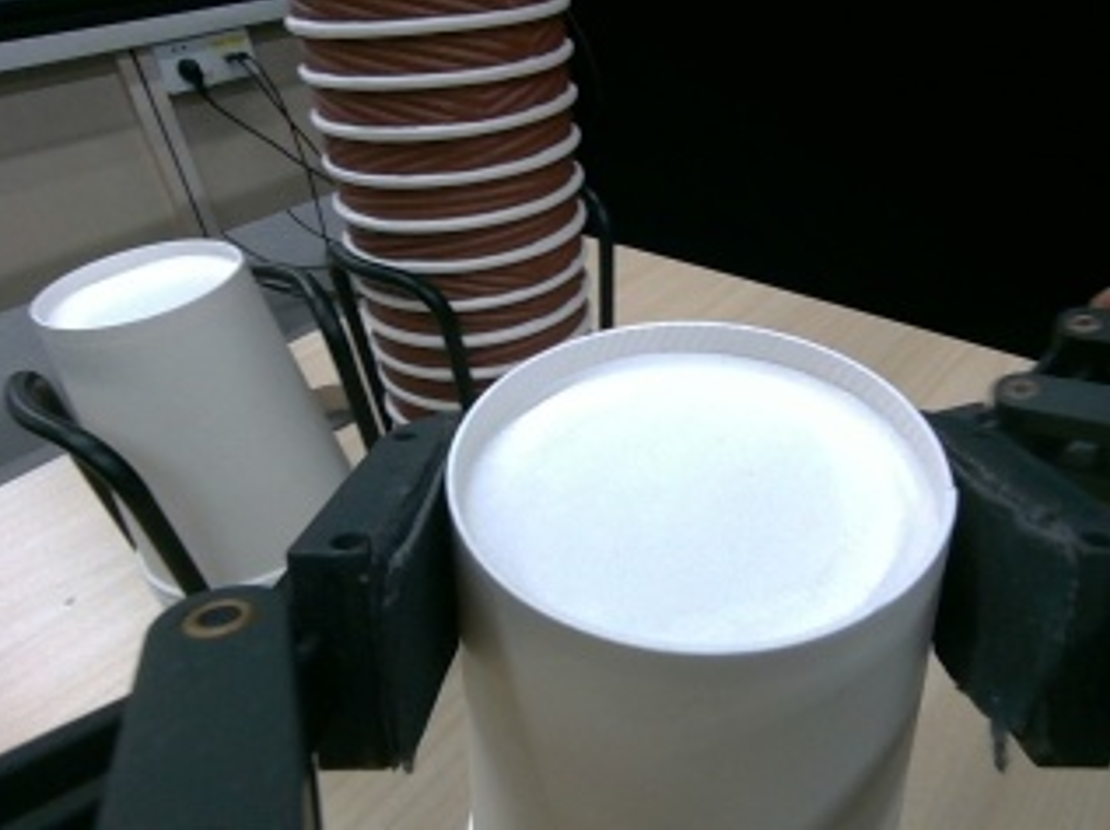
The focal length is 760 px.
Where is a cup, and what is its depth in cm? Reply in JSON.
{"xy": [702, 499], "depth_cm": 8.6}
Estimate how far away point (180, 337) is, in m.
0.20
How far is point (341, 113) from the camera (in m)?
0.23
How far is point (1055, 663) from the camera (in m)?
0.07
